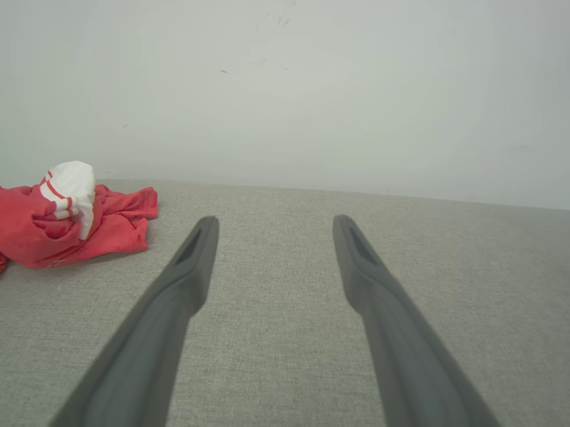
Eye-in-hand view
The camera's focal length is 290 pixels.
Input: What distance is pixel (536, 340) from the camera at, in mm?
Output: 246
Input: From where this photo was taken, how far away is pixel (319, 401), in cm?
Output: 19.6
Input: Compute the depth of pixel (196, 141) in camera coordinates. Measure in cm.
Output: 60.8
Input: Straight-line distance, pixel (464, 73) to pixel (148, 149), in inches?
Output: 26.0
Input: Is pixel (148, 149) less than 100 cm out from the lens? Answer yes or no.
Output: yes
